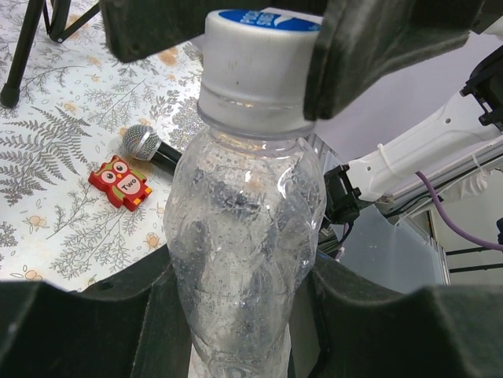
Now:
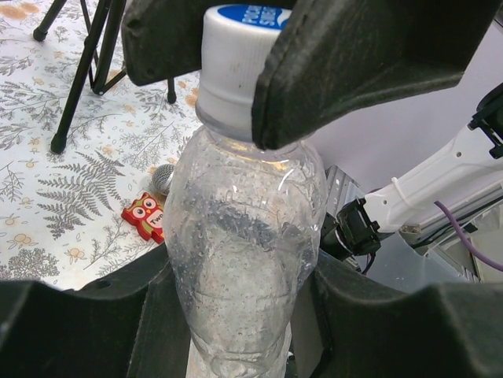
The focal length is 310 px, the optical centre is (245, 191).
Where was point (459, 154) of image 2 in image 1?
[448, 121]
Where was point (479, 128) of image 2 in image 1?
[470, 95]
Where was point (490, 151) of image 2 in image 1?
[480, 118]
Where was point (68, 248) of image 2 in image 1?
[27, 216]
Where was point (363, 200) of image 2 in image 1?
[346, 166]
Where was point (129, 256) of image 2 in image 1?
[98, 224]
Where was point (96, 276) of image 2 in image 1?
[61, 247]
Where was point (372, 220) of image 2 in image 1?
[354, 186]
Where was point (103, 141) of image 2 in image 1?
[64, 96]
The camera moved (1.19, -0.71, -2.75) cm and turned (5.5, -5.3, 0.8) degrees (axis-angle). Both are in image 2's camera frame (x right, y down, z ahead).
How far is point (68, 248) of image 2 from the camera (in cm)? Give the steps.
In image 1: (27, 216)
Lens distortion: small
With the camera's turn undone = (27, 216) rotated by (-5.5, 5.3, -0.8) degrees = (66, 247)
Disparity in x = 66 - 68 = -2 px, too small to triangulate
Depth by eye ≈ 37.7 cm
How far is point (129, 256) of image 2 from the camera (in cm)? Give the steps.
In image 1: (98, 224)
Lens distortion: small
With the camera's turn undone = (98, 224) rotated by (-5.5, 5.3, -0.8) degrees = (131, 254)
Disparity in x = 131 - 129 = 2 px, too small to triangulate
Depth by eye ≈ 41.0 cm
